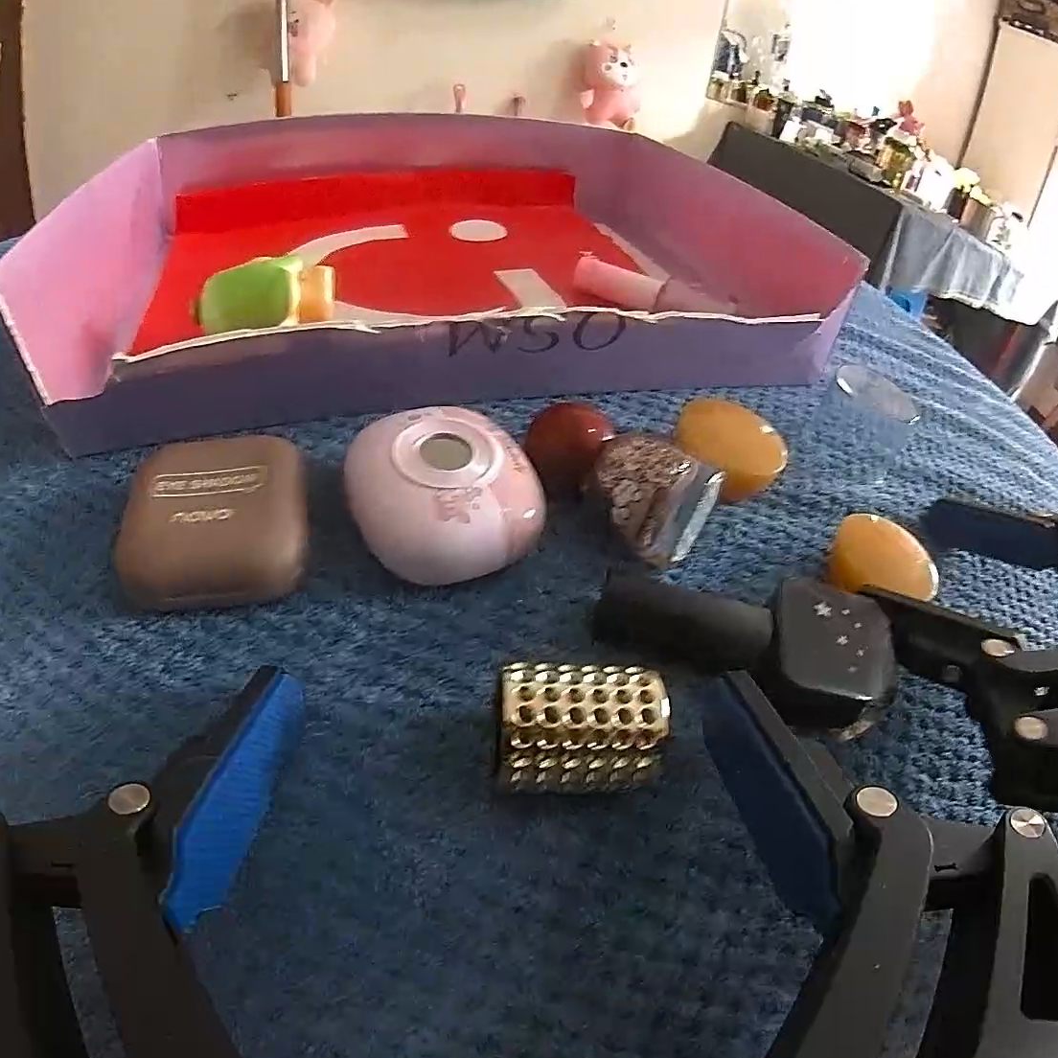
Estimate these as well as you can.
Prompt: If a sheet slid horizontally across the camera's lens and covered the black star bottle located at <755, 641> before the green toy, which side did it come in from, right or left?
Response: right

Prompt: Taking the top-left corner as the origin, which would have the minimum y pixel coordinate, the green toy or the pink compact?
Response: the green toy

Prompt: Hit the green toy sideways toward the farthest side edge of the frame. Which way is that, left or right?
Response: right

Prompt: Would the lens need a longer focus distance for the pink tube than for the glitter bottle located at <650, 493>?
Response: yes

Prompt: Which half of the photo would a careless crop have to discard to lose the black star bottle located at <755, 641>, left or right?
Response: right

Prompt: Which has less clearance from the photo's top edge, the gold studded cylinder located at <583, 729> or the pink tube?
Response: the pink tube

